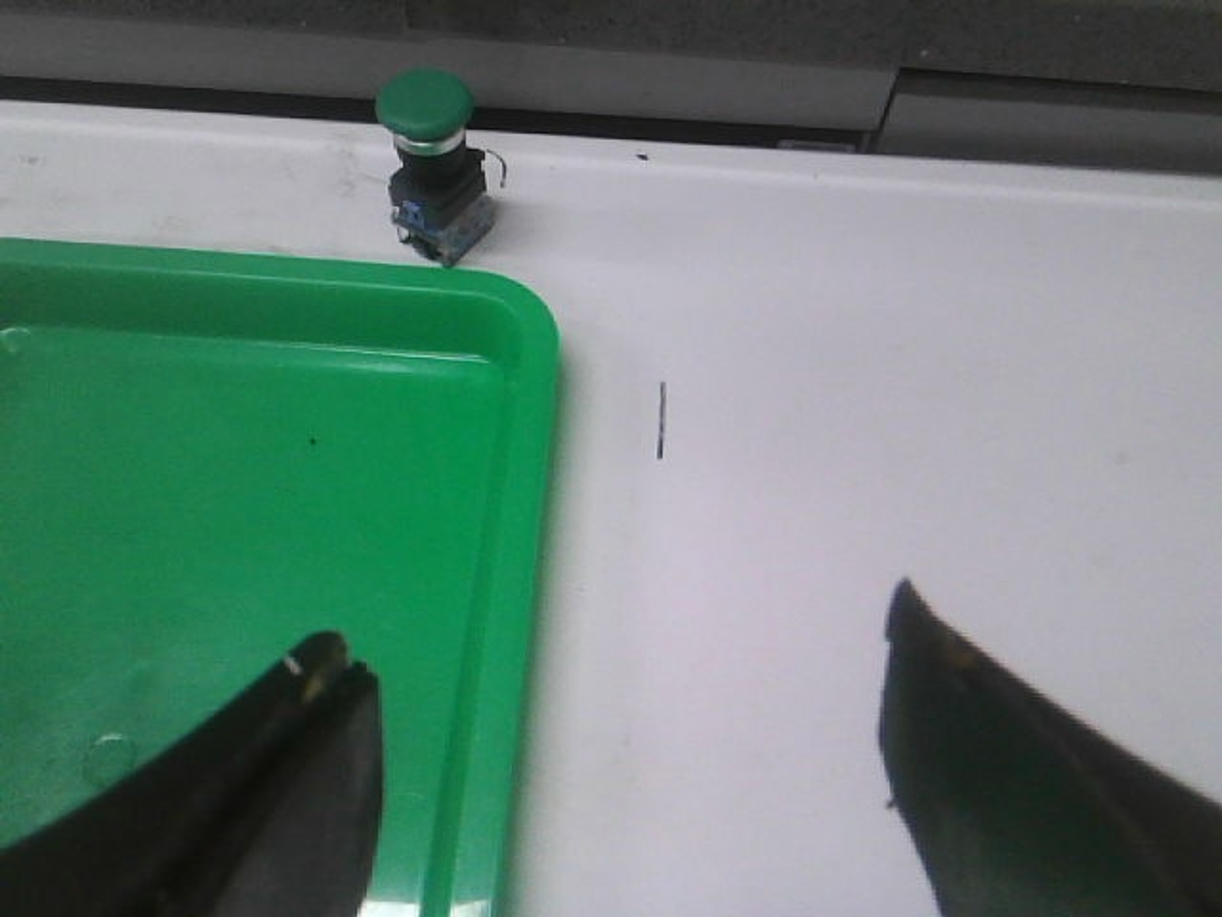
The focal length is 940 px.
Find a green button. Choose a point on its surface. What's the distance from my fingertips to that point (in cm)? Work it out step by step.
Where the fingertips would meet: pixel (629, 694), depth ~ 11.7 cm
Green button: pixel (422, 104), depth ~ 36.8 cm
Ahead = object depth - fingertip depth = 36.8 - 11.7 = 25.1 cm
Right of the fingertips ~ -7.4 cm
Down from the fingertips ~ -16.1 cm
Straight-line distance = sqrt(ahead**2 + right**2 + down**2) = sqrt(25.1**2 + (-7.4)**2 + (-16.1)**2) = 30.7 cm
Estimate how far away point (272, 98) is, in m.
0.474
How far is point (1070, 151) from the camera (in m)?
0.474
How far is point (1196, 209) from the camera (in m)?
0.461
